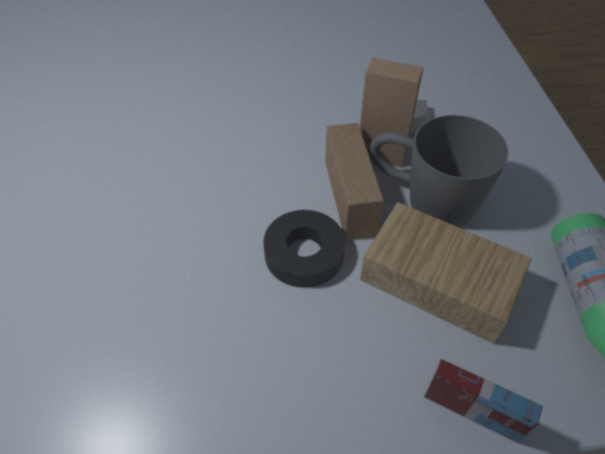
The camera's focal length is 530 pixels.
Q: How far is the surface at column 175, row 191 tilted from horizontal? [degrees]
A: 0 deg
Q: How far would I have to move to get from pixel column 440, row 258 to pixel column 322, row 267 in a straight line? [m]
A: 0.096 m
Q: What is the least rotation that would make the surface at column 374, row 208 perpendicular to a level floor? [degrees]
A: 0 deg
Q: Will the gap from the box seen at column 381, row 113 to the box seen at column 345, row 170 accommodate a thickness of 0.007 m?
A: Nope
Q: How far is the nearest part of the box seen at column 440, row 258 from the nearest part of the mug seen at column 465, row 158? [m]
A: 0.016 m
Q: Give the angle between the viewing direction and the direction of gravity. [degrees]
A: 38 deg
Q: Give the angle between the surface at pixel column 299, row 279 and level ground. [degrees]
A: 88 deg
